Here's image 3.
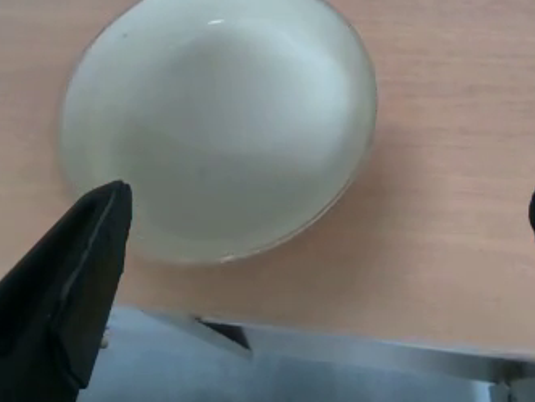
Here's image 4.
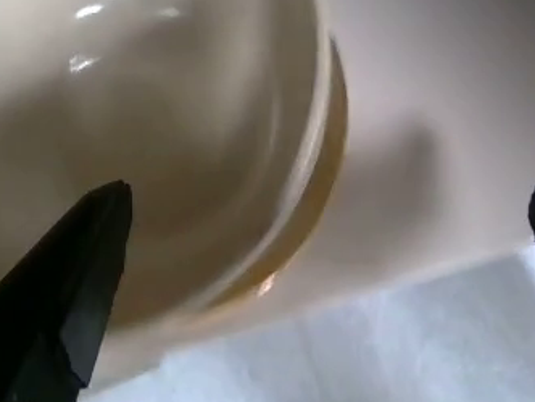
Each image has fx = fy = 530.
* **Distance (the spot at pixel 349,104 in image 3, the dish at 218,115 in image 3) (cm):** 6
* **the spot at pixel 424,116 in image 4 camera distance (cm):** 20
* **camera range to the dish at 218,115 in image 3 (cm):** 26
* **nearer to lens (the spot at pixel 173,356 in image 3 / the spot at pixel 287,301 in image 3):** spot at pixel 287,301 in image 3
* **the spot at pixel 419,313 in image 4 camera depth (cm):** 57
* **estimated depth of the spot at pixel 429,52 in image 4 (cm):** 20
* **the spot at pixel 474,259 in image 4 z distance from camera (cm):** 19
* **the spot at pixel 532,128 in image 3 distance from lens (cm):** 23
